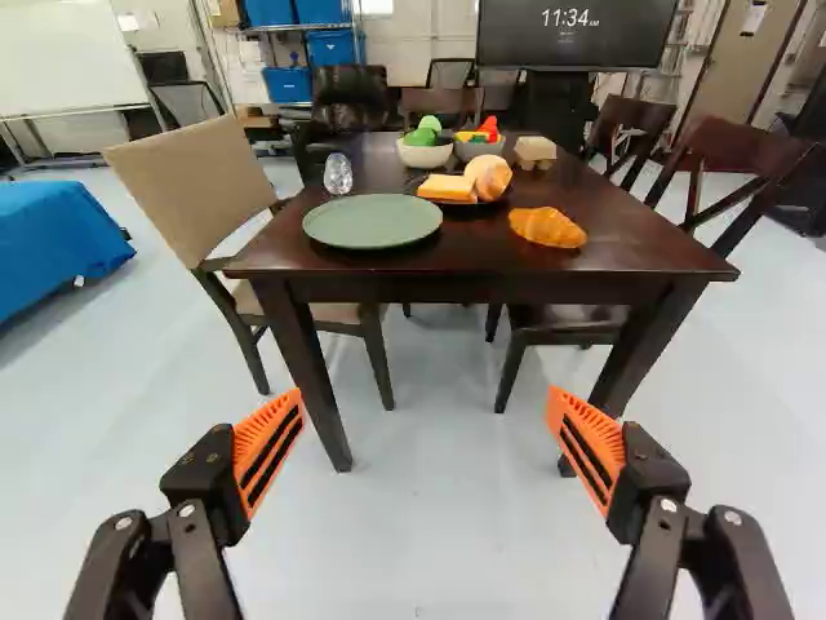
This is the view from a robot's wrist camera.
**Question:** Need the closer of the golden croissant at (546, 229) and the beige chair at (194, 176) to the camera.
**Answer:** I'd say the golden croissant.

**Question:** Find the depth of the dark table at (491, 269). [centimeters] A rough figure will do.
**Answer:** About 45 centimeters from the camera.

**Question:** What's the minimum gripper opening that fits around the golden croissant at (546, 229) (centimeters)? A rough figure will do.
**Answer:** Approximately 7 centimeters.

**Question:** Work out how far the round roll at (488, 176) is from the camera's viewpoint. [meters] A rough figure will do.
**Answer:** That's 0.62 meters.

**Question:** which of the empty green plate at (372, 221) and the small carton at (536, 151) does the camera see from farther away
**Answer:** It would be the small carton.

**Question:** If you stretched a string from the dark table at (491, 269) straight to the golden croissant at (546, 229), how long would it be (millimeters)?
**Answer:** Close to 129 millimeters.

